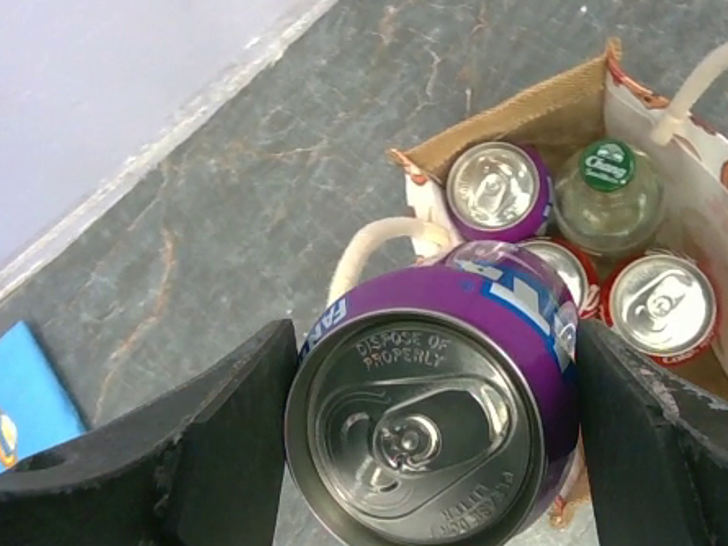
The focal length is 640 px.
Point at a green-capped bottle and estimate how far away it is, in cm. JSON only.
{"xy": [606, 188], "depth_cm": 30.3}
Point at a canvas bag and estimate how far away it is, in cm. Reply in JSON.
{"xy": [715, 205], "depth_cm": 34.9}
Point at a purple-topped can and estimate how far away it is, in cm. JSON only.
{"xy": [431, 417], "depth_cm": 12.5}
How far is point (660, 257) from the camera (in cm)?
34.5
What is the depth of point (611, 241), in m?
0.351
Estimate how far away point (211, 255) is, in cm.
54.4
